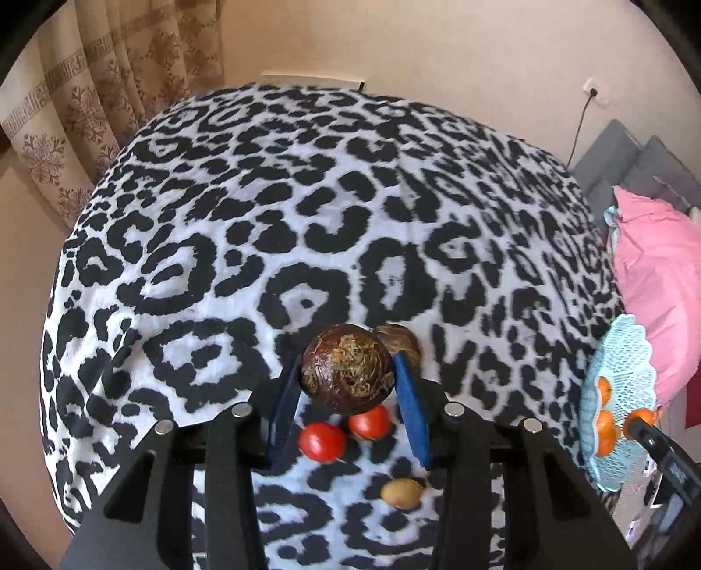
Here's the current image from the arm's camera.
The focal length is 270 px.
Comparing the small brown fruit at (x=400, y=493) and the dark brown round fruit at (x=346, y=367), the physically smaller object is the small brown fruit.
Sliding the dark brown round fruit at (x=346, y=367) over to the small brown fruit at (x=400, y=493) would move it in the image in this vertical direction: down.
